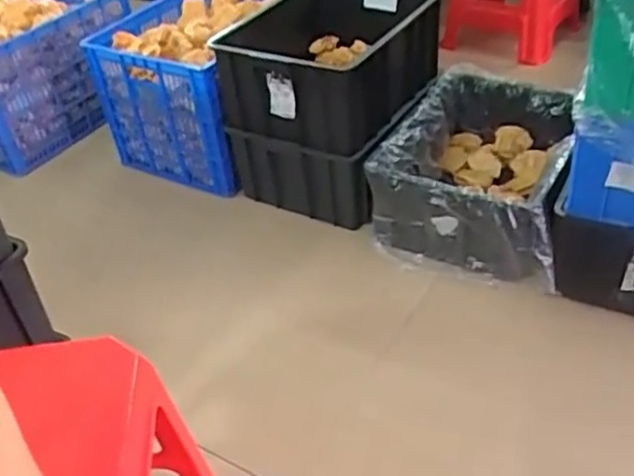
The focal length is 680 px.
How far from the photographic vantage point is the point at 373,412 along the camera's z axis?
53.80 inches

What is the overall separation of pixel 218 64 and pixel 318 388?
0.738m

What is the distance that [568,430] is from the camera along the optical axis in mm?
1288

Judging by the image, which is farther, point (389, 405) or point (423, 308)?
point (423, 308)

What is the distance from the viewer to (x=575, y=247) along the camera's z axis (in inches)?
51.17

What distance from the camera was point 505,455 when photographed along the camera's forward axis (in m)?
1.296

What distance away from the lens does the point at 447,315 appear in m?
1.475

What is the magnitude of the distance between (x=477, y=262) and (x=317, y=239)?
1.236 feet

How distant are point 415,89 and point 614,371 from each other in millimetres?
791

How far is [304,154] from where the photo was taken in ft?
4.890

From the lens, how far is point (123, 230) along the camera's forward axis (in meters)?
1.789

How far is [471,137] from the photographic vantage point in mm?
1649

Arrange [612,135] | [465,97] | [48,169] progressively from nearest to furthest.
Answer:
[612,135], [465,97], [48,169]

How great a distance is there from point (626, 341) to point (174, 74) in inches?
45.24

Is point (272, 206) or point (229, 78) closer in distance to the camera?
point (229, 78)

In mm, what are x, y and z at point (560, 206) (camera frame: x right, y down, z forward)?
(478, -62, 1343)

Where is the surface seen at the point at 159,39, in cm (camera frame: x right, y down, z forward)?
(-40.1, -50.1, 172.0)

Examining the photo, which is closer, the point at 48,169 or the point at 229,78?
the point at 229,78

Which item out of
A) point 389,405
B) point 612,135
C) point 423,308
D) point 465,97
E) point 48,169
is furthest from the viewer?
point 48,169

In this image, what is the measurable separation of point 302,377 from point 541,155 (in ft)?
2.459

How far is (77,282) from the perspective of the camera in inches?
68.93

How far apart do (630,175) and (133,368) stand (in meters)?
0.896

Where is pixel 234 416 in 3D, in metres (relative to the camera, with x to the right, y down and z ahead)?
(-0.185, 0.400, 1.500)
